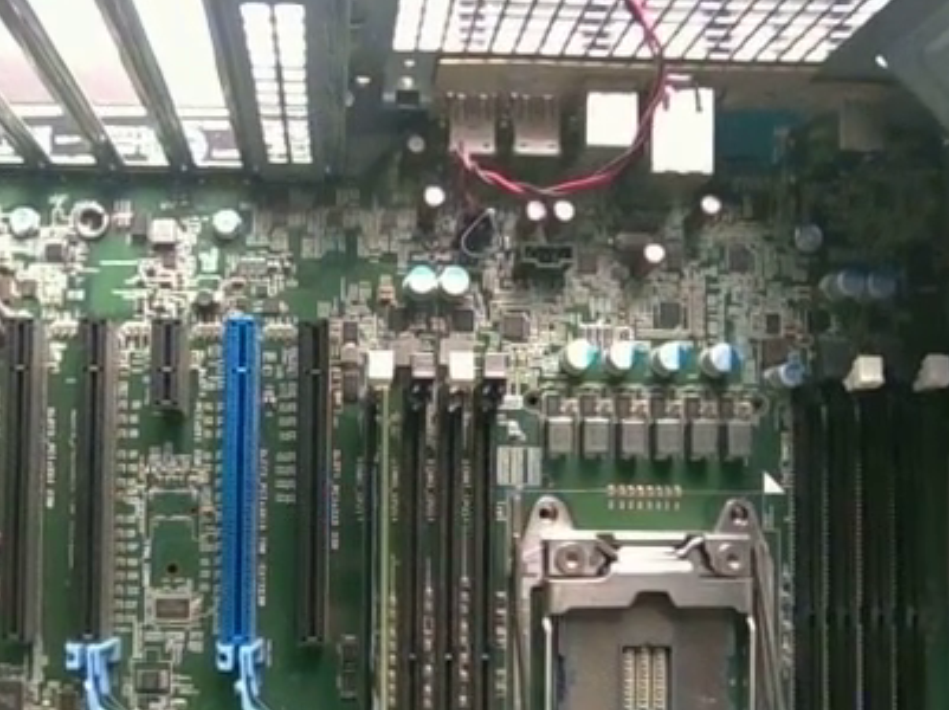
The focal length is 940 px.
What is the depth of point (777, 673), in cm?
26.7
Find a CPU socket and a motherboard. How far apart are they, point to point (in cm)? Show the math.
CPU socket: at (635, 635), depth ≈ 26.8 cm
Motherboard: at (268, 510), depth ≈ 27.0 cm
Gap across the image ≈ 11.2 cm
Depth gap = 27.0 - 26.8 = 0.2 cm
Total distance = sqrt(gap across the image^2 + depth gap^2) = sqrt(11.2^2 + 0.2^2) = 11.2 cm
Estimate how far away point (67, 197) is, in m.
0.273
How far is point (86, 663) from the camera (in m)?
0.254
